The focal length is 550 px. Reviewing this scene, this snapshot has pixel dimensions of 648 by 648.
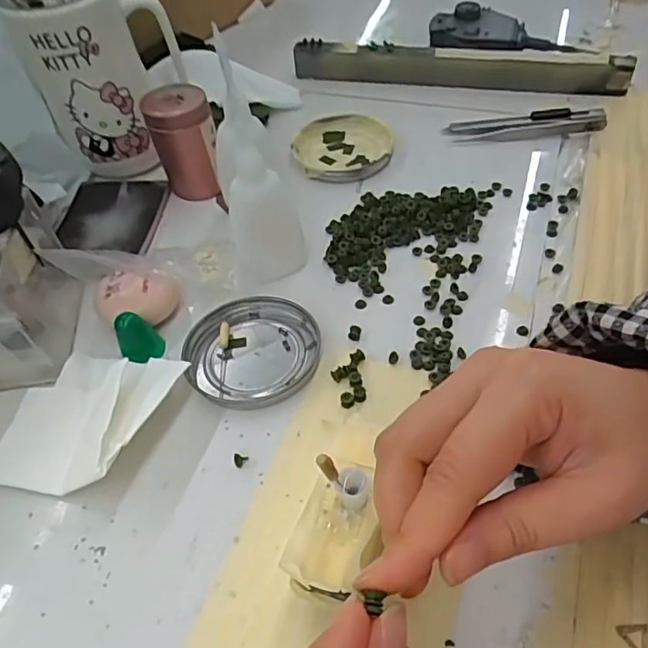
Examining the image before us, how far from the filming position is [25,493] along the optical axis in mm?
290

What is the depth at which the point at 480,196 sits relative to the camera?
41.6 centimetres

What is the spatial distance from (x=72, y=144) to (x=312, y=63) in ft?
0.738

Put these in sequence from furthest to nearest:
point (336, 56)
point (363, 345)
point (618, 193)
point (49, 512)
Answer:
point (336, 56), point (618, 193), point (363, 345), point (49, 512)

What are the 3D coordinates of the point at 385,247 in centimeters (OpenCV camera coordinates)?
(4.4, -5.0, 38.4)

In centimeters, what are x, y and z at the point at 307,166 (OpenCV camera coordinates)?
(-1.0, -11.8, 45.4)

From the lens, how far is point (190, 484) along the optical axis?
0.930 feet

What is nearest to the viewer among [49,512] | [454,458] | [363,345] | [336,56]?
[454,458]

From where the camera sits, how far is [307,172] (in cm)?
45.1

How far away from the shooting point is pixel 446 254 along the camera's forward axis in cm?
37.7

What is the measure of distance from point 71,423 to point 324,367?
0.140 meters

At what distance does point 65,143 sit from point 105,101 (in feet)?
0.164

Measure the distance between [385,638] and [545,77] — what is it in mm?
501

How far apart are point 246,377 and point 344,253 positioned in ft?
0.377

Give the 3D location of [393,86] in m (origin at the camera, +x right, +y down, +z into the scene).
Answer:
(0.067, -0.212, 0.537)

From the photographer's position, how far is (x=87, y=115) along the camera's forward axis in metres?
0.438

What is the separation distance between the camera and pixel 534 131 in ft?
1.505

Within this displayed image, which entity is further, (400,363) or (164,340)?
(164,340)

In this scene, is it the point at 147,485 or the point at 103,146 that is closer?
the point at 147,485

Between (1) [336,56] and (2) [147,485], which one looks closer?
(2) [147,485]

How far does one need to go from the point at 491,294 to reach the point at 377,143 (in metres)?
0.187

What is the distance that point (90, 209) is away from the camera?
0.446 metres

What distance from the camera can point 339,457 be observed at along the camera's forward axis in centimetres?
24.6
